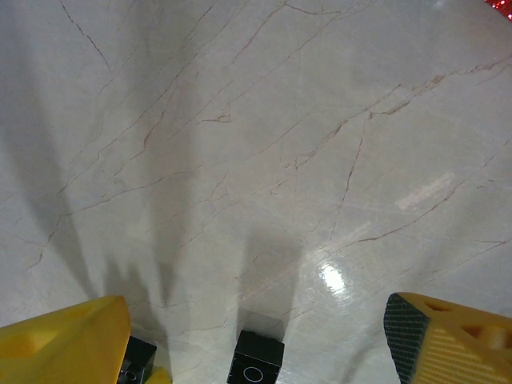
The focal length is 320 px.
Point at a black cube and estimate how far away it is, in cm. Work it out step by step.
Location: (257, 363)
Endpoints: (234, 356), (280, 367)
Span in pixels = sqrt((280 - 234)^2 + (367 - 356)^2) = 47 px
True span ≈ 3.0 cm
Depth = focal length * true span / span in pixels = 320 * 3.0 / 47 = 20.4 cm
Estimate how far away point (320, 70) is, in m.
0.160
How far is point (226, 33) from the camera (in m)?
0.163
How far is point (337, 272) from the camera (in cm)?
19.6
